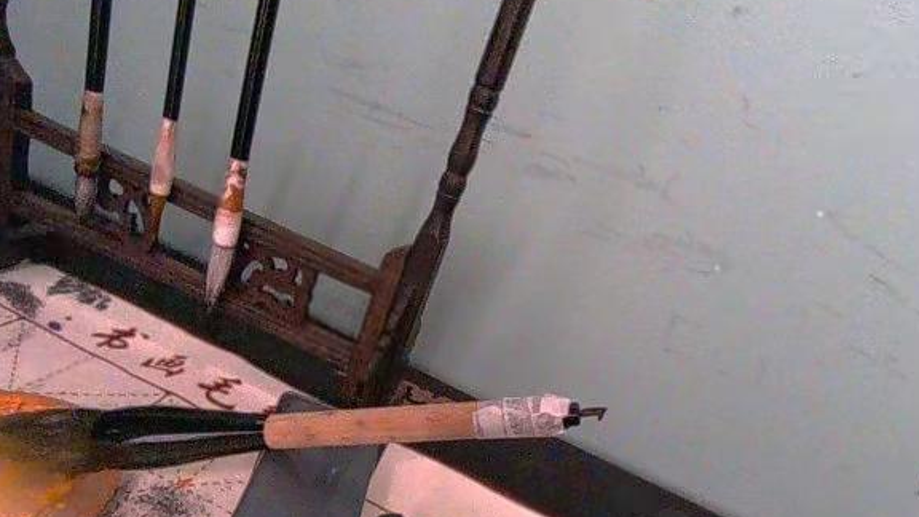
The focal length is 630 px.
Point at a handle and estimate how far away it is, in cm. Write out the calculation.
Pixel: (514, 417)
Edge pixels: (265, 429), (577, 414)
Span in pixels = sqrt((577 - 265)^2 + (429 - 414)^2) = 312 px
Physical span ≈ 11.6 cm
Depth = focal length * physical span / span in pixels = 630 * 11.6 / 312 = 23.4 cm
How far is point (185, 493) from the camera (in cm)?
29.0
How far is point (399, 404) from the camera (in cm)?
39.4
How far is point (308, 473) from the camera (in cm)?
24.5
